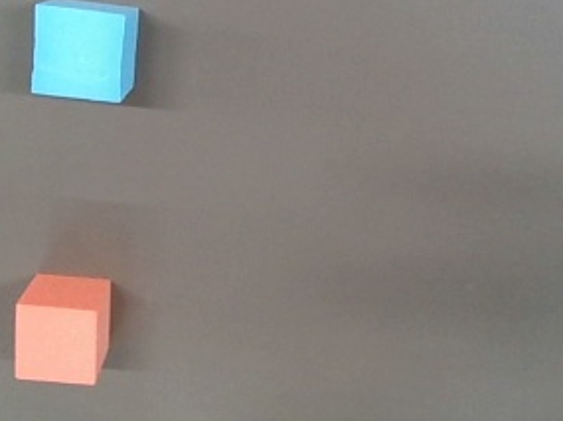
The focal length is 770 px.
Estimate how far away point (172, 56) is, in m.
0.572
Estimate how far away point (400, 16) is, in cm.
56.7
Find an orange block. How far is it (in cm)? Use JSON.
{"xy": [64, 311], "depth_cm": 56.6}
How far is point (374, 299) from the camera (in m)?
0.632
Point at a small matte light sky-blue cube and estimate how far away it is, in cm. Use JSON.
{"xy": [85, 42], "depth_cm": 50.7}
